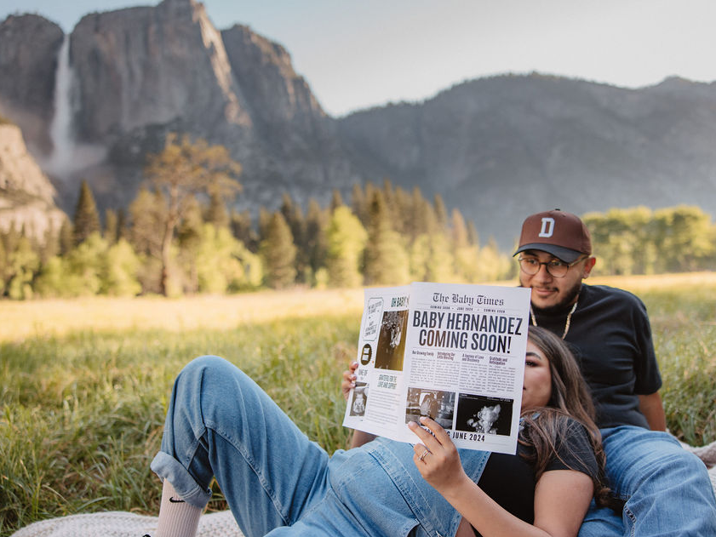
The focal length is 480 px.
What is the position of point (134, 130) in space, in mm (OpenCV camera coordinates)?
(-7133, -4422, 15864)

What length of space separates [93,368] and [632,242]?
31011 millimetres

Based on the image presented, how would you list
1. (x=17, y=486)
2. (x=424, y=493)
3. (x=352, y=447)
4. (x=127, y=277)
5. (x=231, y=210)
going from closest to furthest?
1. (x=424, y=493)
2. (x=352, y=447)
3. (x=17, y=486)
4. (x=127, y=277)
5. (x=231, y=210)

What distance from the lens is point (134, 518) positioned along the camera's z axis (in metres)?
2.19

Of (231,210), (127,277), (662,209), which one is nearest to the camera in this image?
(127,277)

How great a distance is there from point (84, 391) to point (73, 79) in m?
12.9

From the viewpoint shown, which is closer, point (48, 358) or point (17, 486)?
point (17, 486)

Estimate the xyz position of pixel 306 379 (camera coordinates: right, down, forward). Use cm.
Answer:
(-36, 78, 336)

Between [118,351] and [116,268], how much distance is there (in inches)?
281

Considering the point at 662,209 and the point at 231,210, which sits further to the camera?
the point at 662,209

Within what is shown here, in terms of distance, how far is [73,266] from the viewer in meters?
9.96

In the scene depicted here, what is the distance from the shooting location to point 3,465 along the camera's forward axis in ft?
7.80

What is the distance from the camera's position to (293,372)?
361cm

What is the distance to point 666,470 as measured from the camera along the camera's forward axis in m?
1.23

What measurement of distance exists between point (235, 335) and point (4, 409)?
2600 millimetres

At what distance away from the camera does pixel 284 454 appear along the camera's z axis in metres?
1.44

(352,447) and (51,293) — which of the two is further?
(51,293)

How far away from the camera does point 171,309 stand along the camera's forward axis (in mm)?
8846

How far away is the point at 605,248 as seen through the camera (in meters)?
28.5

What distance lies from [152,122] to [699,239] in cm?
2882

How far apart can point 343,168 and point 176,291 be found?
2691 centimetres

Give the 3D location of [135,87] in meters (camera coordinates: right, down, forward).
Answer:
(-7.91, -6.47, 17.68)

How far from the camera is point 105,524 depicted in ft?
6.68
